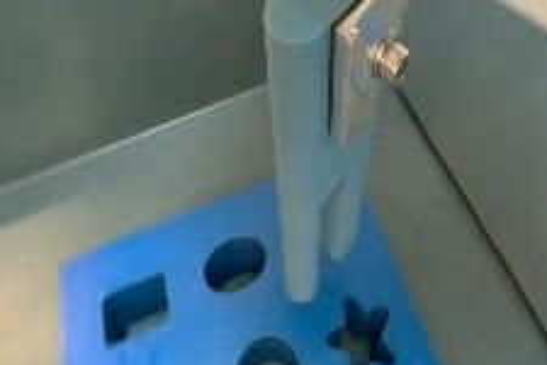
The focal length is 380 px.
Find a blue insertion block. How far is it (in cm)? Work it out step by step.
Location: (159, 349)
Edges: (64, 334), (424, 334)
Span in the image = 424 - 64 = 360 px
Real span ≈ 24.0 cm
Depth = focal length × real span / span in the image = 380 × 24.0 / 360 = 25.3 cm
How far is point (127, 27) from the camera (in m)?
0.33
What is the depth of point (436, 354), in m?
0.30
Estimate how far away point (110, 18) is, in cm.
32.5
